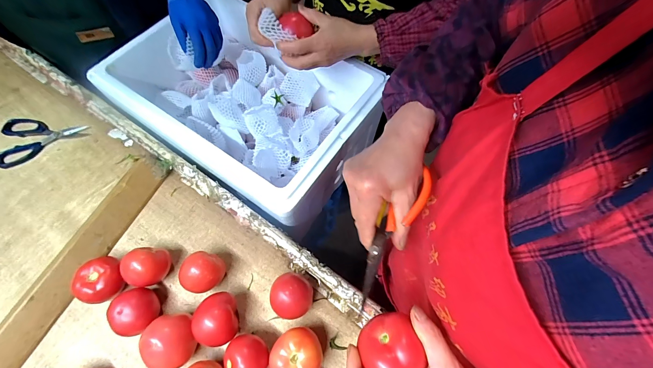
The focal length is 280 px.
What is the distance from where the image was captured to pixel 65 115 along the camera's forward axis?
0.615 m

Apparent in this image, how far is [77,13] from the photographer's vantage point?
1.842 ft

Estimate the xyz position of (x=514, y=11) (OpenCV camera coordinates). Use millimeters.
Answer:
(188, -173, 284)

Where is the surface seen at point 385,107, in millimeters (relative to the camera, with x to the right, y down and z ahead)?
(74, -95, 356)

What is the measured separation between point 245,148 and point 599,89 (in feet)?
1.743

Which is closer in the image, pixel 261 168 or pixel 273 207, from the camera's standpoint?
pixel 273 207

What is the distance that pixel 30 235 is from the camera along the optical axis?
0.501 metres

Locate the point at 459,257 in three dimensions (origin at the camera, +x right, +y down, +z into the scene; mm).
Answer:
(107, 59, 228)

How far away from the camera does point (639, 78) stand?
164 millimetres

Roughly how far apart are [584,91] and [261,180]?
40.4 centimetres

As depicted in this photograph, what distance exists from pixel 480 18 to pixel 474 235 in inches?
9.89

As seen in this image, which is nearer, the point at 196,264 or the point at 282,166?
the point at 196,264

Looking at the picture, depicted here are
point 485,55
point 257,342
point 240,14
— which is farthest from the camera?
point 240,14

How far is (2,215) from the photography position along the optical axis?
51.6 centimetres

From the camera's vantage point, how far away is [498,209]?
19.8 centimetres

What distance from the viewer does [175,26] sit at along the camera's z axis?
542mm

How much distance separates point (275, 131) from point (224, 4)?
0.387m

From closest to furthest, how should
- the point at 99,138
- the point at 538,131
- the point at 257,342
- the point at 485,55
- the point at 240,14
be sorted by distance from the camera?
the point at 538,131
the point at 485,55
the point at 257,342
the point at 99,138
the point at 240,14

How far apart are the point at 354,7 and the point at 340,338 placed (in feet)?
1.820

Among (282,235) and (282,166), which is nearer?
(282,235)

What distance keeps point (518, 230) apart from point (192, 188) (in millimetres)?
516

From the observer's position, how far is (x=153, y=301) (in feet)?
1.417

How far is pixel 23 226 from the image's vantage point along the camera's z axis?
0.509 metres
